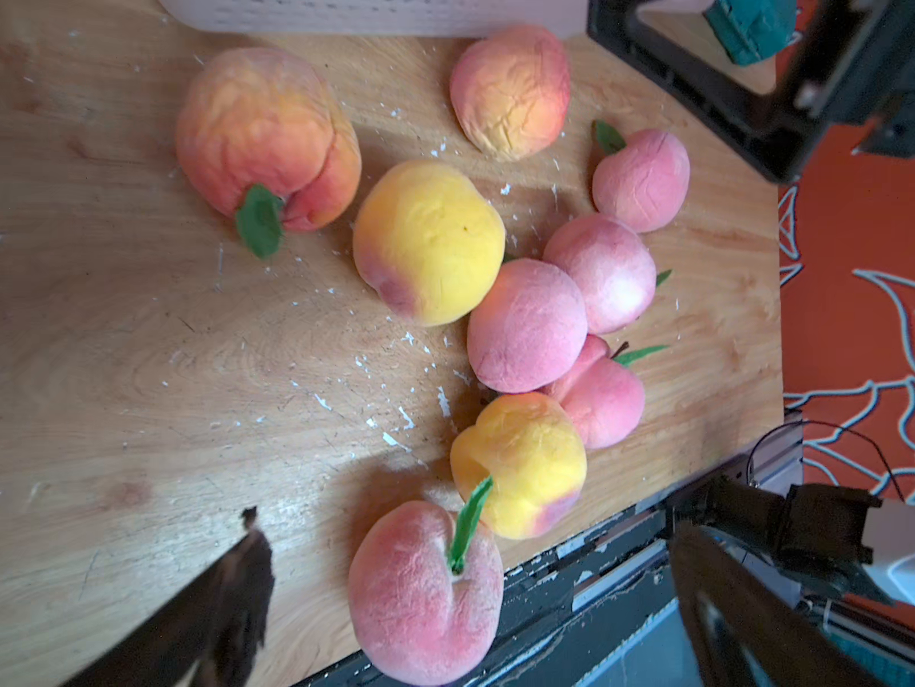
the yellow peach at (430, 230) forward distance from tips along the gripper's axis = 114 millimetres.
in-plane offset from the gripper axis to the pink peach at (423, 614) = Left by 15 millimetres; down by 95 millimetres.
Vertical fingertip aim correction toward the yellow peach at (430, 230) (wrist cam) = Up.
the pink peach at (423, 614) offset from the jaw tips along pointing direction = 38 millimetres.
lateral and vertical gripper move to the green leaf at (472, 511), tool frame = Right by 8 millimetres; down by 81 millimetres.
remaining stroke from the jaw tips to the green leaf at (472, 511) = 78 millimetres.
